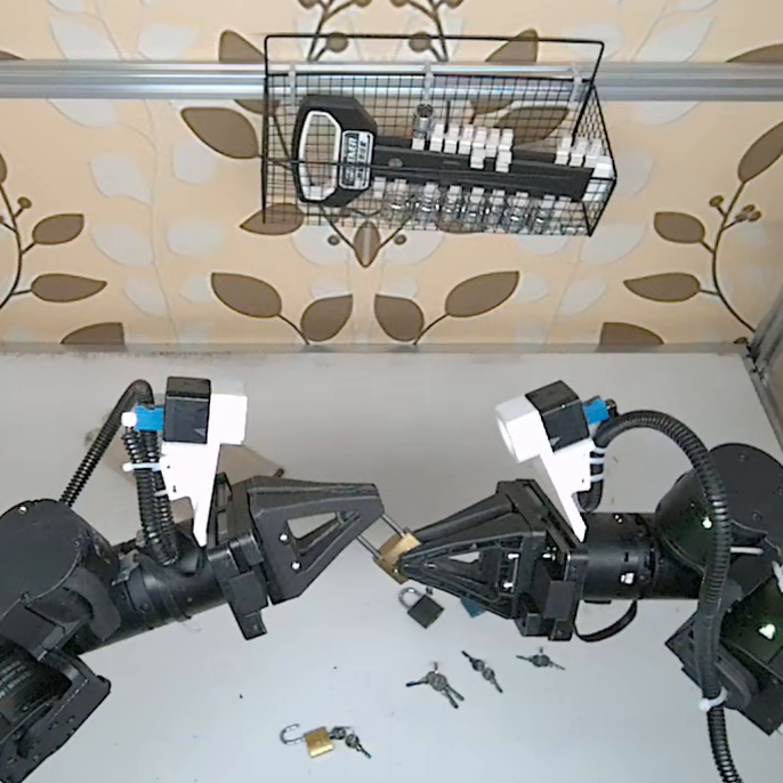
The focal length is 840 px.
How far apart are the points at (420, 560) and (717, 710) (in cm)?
19.3
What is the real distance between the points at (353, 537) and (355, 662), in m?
0.452
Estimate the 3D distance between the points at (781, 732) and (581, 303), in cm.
80.0
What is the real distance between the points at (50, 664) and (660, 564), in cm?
37.4
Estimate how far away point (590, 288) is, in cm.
119.2
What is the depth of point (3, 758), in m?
0.454
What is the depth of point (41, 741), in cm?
47.3
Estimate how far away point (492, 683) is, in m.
0.908
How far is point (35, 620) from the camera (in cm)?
43.5
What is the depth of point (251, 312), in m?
1.229
